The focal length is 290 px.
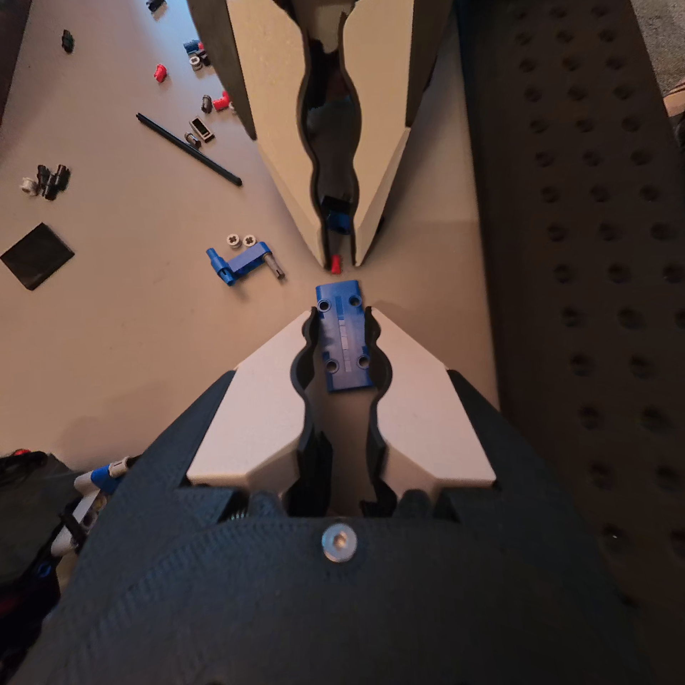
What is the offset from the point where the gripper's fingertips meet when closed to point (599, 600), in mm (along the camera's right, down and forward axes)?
(41, 56, -106)

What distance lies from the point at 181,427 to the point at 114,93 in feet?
0.871

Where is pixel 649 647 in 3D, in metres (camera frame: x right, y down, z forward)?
(0.104, 0.103, 0.097)

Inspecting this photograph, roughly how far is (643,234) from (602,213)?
0.77 inches

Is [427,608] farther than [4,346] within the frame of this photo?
No

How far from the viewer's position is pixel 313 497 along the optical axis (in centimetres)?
13.2

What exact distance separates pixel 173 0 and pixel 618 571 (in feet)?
1.426

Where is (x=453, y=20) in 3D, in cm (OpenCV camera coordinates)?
(7.7, -22.5, 20.1)

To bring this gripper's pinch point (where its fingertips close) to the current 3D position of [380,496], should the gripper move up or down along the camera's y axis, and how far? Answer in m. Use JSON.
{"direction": "down", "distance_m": 0.086}

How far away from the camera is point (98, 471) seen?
0.427ft

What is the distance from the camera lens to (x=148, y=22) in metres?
0.220

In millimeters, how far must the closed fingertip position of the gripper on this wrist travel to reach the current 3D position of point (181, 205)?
124

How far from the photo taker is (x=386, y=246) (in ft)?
0.533

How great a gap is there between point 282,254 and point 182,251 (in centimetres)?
6.0

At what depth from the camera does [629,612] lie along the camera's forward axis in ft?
0.327

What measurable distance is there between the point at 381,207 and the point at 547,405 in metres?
0.115

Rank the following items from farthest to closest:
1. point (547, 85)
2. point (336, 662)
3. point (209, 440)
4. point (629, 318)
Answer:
point (547, 85)
point (629, 318)
point (209, 440)
point (336, 662)

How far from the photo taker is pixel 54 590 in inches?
4.25

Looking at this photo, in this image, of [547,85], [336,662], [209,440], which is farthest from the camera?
[547,85]

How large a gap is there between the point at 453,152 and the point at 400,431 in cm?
18.0

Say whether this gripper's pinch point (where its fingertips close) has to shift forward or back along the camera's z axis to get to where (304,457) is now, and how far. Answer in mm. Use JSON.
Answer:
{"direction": "back", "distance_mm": 80}

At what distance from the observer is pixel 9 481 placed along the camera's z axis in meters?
0.105

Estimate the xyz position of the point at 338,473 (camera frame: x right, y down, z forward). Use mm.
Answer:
(-2, 62, 135)

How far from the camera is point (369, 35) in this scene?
0.102 meters

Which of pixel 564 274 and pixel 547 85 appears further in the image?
pixel 547 85

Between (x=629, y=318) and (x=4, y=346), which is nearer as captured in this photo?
(x=629, y=318)

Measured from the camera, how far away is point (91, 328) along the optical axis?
0.527 feet
